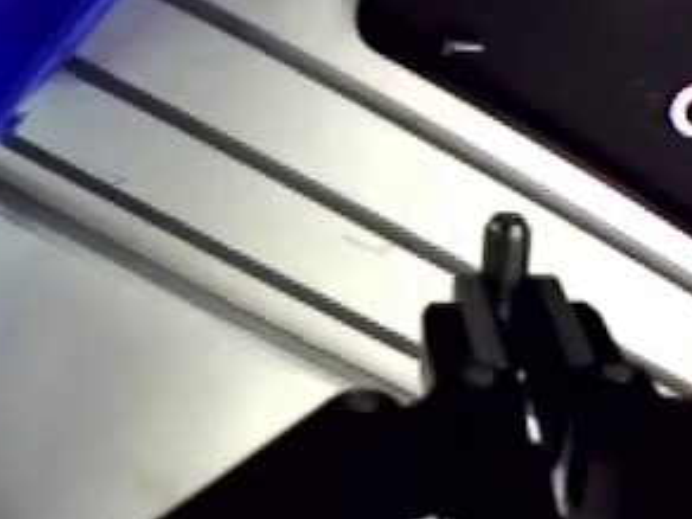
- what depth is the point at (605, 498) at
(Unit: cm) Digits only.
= 12.5
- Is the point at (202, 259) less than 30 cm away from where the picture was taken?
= no
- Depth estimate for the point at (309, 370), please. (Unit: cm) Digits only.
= 44.0
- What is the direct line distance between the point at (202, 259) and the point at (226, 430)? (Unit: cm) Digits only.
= 9.7
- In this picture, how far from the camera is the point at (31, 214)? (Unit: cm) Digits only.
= 41.2
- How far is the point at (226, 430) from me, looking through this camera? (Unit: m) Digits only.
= 0.463
